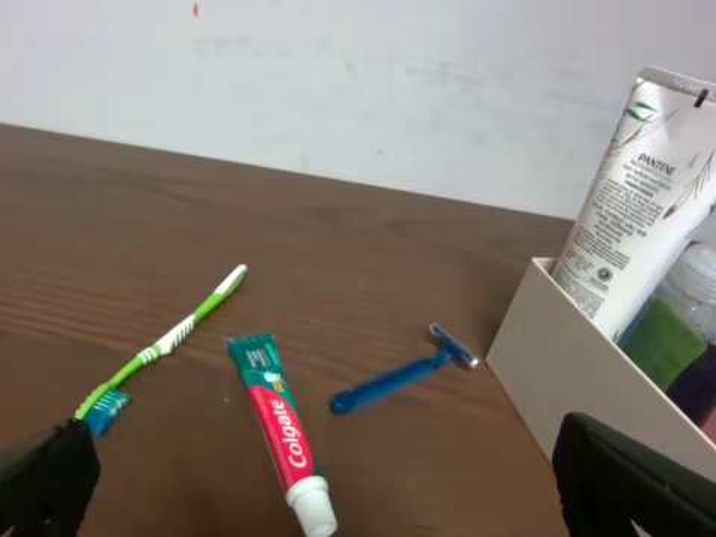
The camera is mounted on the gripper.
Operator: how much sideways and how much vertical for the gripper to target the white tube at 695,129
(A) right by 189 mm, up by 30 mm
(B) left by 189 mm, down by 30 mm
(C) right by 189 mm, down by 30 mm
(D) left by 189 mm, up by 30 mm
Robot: A
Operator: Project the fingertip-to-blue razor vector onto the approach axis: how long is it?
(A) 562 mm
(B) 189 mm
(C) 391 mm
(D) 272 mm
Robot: B
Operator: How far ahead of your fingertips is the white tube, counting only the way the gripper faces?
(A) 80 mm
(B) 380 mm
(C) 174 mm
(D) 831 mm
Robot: C
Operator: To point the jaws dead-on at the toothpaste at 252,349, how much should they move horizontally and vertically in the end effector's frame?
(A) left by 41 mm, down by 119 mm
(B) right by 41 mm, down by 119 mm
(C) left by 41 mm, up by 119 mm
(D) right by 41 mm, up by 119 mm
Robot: A
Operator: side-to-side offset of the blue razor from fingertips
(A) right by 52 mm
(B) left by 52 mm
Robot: A
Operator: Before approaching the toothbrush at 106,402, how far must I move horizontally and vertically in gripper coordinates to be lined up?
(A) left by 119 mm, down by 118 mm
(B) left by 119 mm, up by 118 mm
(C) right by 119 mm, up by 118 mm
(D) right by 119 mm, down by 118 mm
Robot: A
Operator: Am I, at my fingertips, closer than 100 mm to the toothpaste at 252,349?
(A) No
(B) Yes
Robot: A
